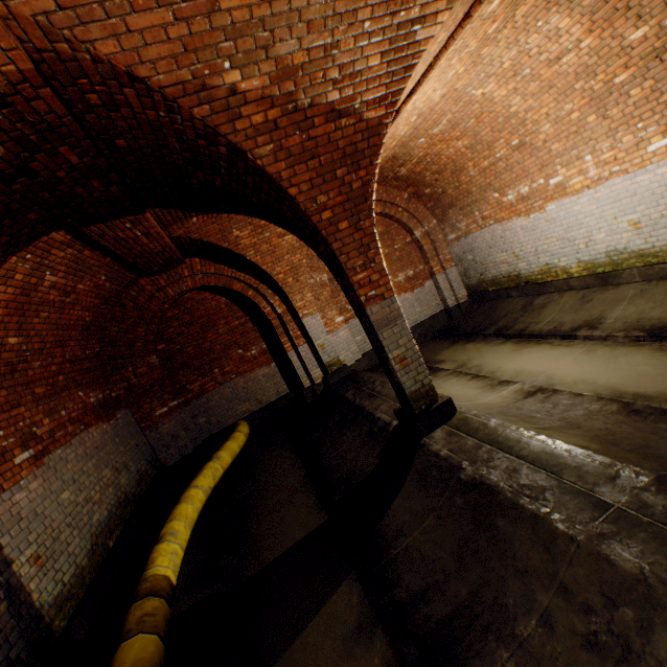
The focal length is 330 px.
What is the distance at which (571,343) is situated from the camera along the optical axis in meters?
5.92

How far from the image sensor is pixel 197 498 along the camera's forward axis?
18.1 ft

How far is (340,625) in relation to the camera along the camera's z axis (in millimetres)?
2991

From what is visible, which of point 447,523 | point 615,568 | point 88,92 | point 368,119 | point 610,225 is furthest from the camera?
point 610,225

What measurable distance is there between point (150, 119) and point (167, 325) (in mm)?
6575

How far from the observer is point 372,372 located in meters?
8.57

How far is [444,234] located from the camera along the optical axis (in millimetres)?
9875

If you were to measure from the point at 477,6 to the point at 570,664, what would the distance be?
18.9ft

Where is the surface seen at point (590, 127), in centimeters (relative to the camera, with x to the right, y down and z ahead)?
(418, -336, 545)

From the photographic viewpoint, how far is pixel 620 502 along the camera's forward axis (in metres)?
2.38

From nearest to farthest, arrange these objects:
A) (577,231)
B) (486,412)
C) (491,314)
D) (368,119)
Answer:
(368,119) < (486,412) < (577,231) < (491,314)

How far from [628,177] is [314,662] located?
7.67m

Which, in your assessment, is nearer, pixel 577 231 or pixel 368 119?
pixel 368 119

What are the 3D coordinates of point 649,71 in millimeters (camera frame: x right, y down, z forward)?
(4267, -3530, 4511)

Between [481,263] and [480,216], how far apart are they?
134 centimetres

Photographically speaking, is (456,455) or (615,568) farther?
(456,455)

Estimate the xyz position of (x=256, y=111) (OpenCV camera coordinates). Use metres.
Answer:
(-0.69, -2.00, 3.01)

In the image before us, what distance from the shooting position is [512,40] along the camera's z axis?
4.69 metres

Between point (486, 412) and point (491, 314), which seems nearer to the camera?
point (486, 412)

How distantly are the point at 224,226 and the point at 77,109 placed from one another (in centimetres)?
409

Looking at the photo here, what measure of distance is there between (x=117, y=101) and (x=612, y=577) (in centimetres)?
477

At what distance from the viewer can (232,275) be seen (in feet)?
27.5

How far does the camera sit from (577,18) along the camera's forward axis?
4325 mm
